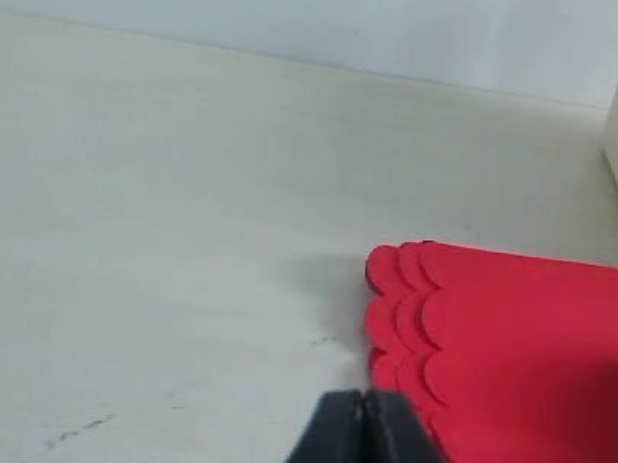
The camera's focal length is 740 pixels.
(1) How far back from the lens is the red cloth at (x=532, y=327)? Use cm. Answer in JSON.
Solution: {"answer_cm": 38.4}
